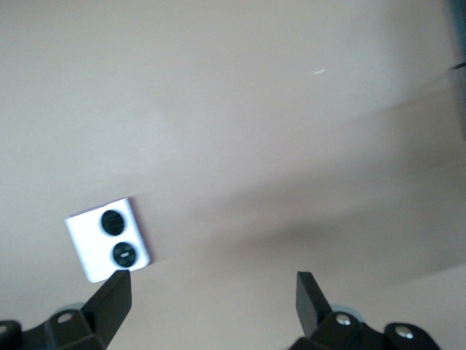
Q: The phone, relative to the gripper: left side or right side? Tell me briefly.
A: The lateral correction needed for the phone is to the left.
